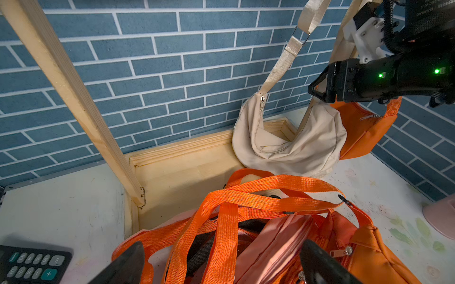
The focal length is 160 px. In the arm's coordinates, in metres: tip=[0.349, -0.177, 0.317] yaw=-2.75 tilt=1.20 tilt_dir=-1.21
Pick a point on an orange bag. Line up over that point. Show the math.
Orange bag: pixel (362, 135)
Where the gripper would land: (211, 276)
Gap right in the picture ≈ 0.316 m
Gap up in the picture ≈ 0.233 m
Picture right, in the arm's axes = (cos(yaw), sin(yaw)) = (cos(-2.75), sin(-2.75)) = (-0.924, -0.382)
Picture up, in the arm's axes = (-sin(yaw), cos(yaw)) = (0.382, -0.924)
Move = gap right × picture right + gap up × picture up = 0.316 × (-0.924, -0.382) + 0.233 × (0.382, -0.924) = (-0.203, -0.336) m
Target = tip + move = (0.349, -0.177) + (-0.203, -0.336) = (0.146, -0.513) m
Distance to move = √((-0.203)² + (-0.336)²) = 0.393 m
Lined up before the move (within 0.02 m)? 0.393 ≥ 0.02, so no
